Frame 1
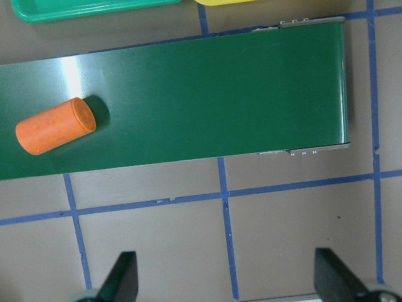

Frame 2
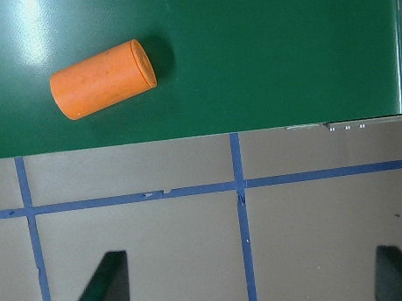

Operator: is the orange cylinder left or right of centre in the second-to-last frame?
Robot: left
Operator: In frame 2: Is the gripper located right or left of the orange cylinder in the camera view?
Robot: right
